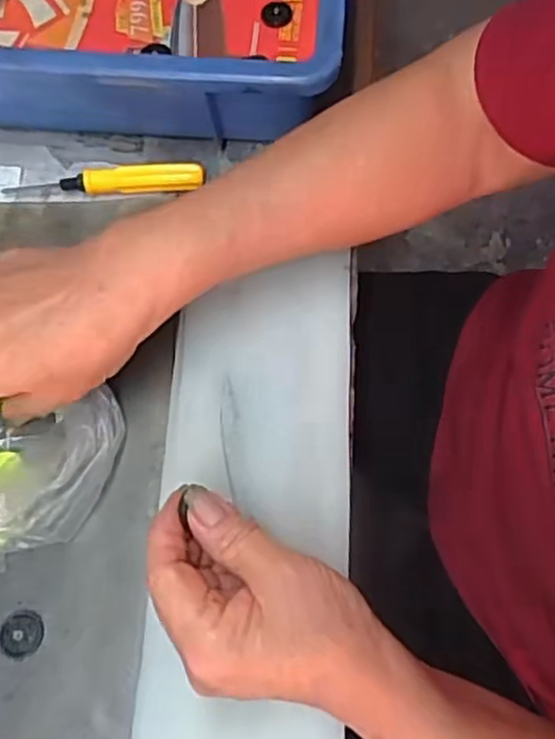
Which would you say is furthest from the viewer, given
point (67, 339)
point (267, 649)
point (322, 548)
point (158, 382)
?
point (158, 382)

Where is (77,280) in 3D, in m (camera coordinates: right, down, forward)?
(-0.087, -0.039, 0.312)

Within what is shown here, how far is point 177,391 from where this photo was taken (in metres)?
0.37

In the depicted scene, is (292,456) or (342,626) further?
(292,456)

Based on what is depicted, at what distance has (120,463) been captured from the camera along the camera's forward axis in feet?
1.21

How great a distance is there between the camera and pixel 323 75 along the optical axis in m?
0.35

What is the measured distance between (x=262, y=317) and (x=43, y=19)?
0.855 feet

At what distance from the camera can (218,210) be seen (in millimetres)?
317

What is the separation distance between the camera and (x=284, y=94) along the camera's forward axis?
0.35m

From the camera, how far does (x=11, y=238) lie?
1.342 feet

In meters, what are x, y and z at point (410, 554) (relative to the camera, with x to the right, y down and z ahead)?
(0.085, 0.118, 0.451)

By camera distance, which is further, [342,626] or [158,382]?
[158,382]

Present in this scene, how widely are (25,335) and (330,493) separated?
0.16 metres

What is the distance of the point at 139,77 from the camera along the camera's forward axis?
356 mm

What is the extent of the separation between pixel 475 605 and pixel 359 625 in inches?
5.11

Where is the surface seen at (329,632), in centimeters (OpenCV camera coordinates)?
(2.1, 10.1, 27.5)

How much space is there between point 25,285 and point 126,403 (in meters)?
0.09

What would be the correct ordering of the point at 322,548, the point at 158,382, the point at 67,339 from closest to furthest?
1. the point at 67,339
2. the point at 322,548
3. the point at 158,382

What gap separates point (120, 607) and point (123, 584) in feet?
0.03

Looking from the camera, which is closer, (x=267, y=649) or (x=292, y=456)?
(x=267, y=649)

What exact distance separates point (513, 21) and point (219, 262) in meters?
0.17

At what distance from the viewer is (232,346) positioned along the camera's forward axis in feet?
1.24

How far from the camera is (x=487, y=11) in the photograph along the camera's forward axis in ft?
3.98
